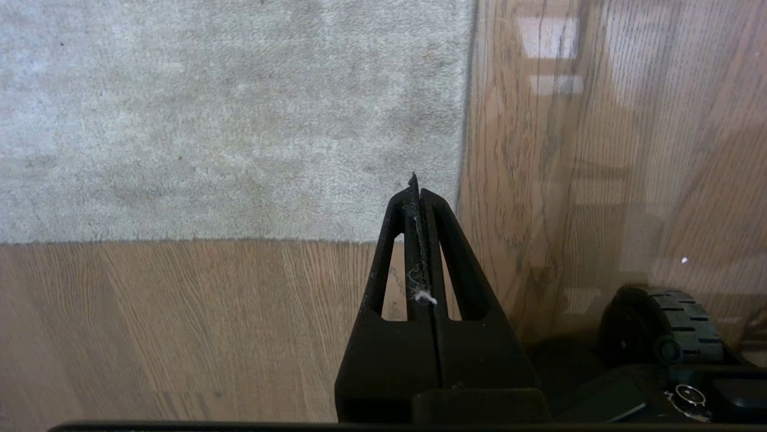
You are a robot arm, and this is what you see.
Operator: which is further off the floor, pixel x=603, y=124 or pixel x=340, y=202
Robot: pixel x=340, y=202
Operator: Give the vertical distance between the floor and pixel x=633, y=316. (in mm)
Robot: 64 millimetres
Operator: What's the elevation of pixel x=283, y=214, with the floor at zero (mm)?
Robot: 20 millimetres
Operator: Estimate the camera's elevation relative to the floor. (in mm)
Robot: 460 millimetres
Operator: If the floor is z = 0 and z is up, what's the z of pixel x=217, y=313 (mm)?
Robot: 0 millimetres
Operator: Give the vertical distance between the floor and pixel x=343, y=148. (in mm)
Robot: 20 millimetres
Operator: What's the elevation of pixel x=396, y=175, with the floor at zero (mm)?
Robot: 25 millimetres
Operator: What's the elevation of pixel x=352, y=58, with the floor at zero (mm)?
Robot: 15 millimetres
